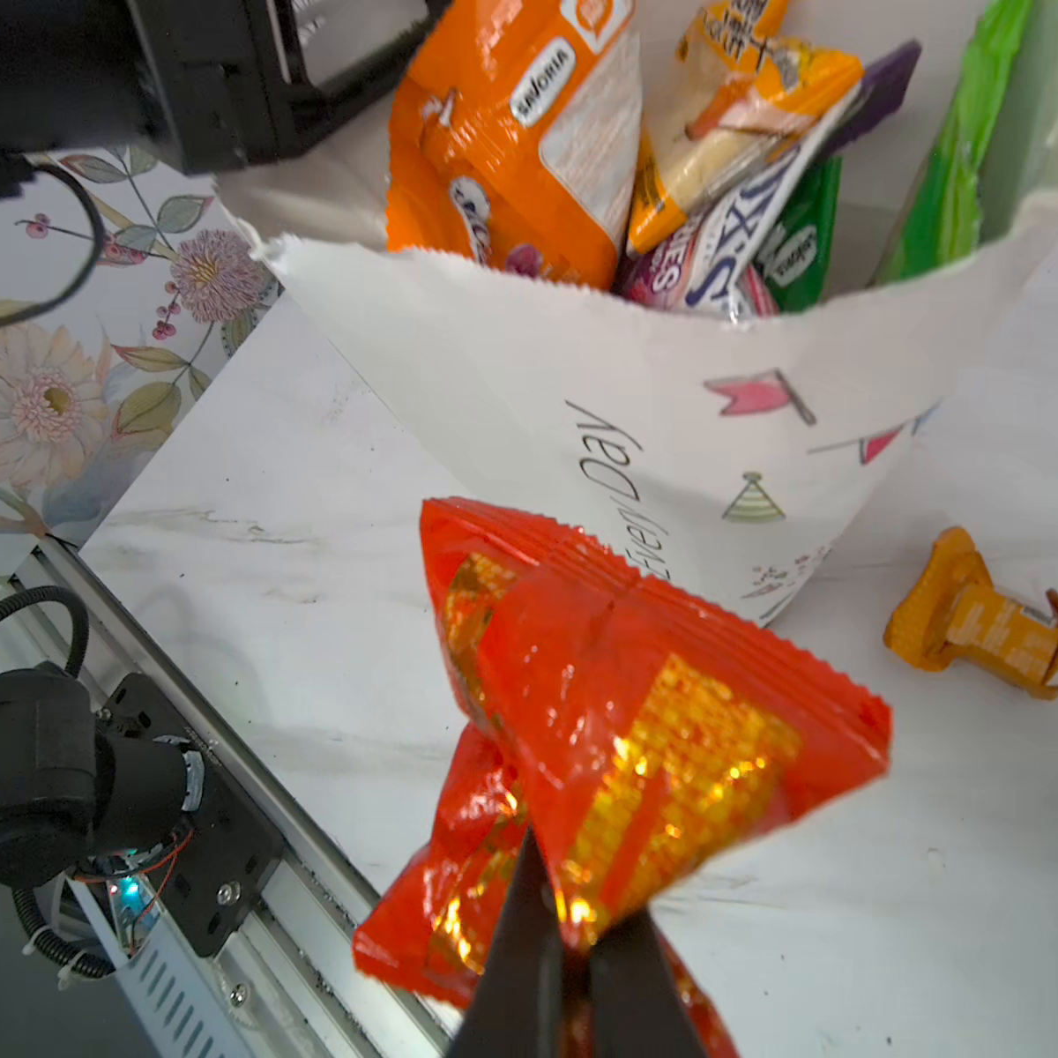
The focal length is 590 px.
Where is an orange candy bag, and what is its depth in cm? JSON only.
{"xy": [516, 119], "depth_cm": 16.9}
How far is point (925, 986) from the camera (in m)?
0.249
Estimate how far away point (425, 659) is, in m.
0.384
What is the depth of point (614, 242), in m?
0.201
